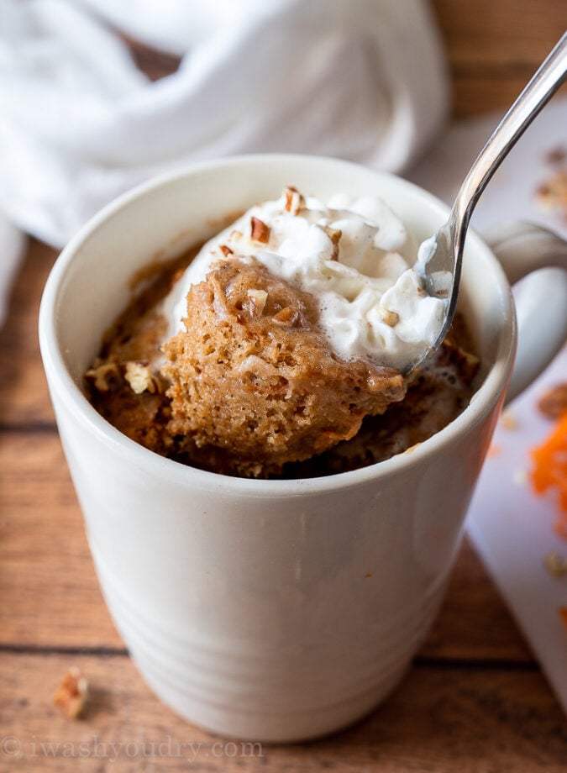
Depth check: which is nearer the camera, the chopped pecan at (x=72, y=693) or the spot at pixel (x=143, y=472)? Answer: the spot at pixel (x=143, y=472)
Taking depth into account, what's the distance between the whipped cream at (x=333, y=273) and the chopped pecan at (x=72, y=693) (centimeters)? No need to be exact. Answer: 11 centimetres
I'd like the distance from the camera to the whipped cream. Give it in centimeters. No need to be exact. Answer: 24 centimetres
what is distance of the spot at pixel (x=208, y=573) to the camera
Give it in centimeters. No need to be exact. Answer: 24 centimetres
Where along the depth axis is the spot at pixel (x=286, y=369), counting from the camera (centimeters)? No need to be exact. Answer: 23 centimetres
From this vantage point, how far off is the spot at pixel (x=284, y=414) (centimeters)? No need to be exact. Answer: 23 centimetres
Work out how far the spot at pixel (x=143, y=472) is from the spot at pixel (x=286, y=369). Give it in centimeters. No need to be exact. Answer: 3 centimetres
